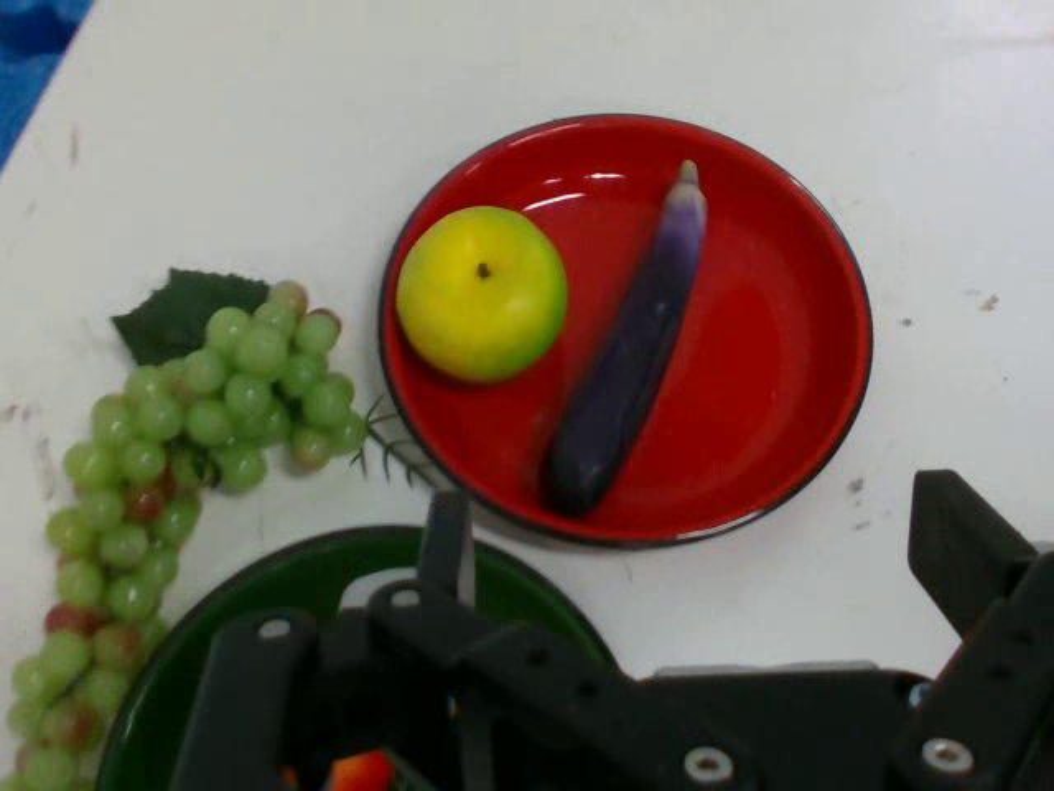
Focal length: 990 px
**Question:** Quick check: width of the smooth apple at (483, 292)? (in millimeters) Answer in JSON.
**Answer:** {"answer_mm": 83}

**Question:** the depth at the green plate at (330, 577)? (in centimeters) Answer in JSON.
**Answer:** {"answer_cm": 45.2}

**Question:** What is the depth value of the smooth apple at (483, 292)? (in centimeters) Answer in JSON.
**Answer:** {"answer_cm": 45.8}

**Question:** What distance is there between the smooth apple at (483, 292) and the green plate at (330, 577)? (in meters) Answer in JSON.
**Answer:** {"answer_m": 0.147}

